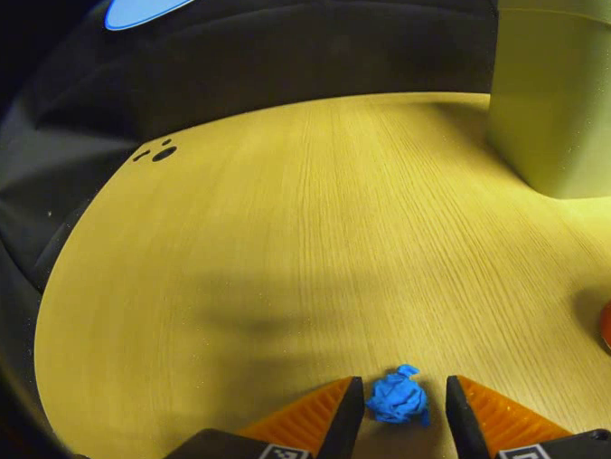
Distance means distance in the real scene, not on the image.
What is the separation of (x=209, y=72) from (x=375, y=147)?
0.379m

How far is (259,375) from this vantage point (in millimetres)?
171

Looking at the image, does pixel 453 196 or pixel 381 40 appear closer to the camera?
pixel 453 196

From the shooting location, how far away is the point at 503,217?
0.223 meters

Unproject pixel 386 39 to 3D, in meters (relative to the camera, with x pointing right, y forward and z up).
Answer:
(0.106, 0.410, 0.397)

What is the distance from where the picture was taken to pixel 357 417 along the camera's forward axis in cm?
11.2

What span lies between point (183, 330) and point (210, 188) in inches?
8.31

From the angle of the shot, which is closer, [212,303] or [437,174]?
[212,303]

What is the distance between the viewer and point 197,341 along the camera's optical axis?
201 millimetres

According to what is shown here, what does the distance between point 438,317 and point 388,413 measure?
8.4 centimetres

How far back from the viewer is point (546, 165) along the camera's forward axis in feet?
0.713

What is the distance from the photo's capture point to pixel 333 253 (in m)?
0.234

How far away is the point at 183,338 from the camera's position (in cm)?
20.6

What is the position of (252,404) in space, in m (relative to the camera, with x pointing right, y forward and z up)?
(-0.045, 0.156, -0.123)

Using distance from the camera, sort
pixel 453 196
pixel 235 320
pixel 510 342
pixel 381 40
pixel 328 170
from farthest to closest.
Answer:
1. pixel 381 40
2. pixel 328 170
3. pixel 453 196
4. pixel 235 320
5. pixel 510 342

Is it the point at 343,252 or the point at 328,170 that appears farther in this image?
the point at 328,170

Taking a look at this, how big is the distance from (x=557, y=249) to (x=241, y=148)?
0.437 meters

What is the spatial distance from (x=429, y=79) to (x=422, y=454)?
25.76 inches

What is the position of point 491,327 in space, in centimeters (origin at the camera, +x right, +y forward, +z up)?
(12.0, 15.2, -7.4)

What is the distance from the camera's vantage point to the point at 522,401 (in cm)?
10.7

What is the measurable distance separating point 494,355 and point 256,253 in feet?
0.685

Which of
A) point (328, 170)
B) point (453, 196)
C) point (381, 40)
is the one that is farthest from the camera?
point (381, 40)

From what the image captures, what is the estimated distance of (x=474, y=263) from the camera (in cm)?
19.4
